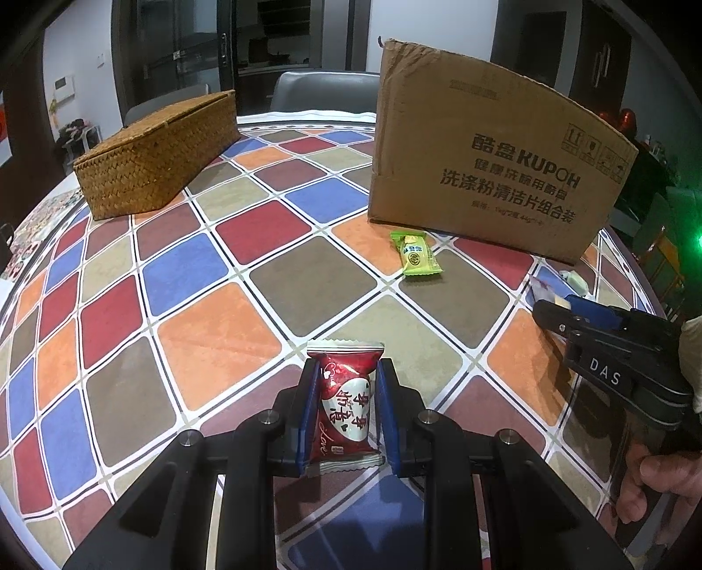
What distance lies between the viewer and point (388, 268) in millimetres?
189

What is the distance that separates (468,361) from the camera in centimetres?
14.5

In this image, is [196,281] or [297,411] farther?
[196,281]

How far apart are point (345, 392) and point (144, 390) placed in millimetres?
122

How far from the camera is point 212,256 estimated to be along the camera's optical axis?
0.625ft

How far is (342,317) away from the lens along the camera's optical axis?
16.1 centimetres

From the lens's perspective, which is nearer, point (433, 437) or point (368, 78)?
point (433, 437)

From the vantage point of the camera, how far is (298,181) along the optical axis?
268 millimetres

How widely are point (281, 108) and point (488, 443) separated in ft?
2.344

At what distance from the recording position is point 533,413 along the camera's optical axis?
0.122 meters

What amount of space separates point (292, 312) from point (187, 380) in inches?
3.01

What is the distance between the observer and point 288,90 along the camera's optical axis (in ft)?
1.652

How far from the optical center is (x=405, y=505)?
3.76 inches

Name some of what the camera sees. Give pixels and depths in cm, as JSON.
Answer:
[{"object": "green snack packet", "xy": [415, 254], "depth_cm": 18.3}, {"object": "closed woven basket", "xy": [154, 162], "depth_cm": 20.4}, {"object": "red heart-print candy packet", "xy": [345, 404], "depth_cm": 10.1}, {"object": "grey chair", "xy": [325, 90], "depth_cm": 50.8}, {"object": "cardboard box", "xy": [492, 162], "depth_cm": 15.7}]

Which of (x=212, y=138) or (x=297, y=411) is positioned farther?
(x=212, y=138)

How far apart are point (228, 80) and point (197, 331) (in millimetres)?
1592

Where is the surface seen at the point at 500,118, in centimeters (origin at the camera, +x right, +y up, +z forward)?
(10.2, 12.0, 12.9)

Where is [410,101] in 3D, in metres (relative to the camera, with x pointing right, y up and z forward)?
(0.040, 0.126, 0.136)
